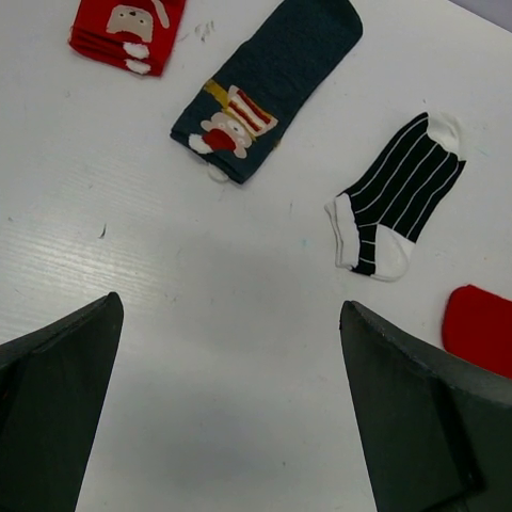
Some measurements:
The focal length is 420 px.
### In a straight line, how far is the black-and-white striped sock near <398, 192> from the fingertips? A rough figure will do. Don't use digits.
Three hundred fourteen millimetres.

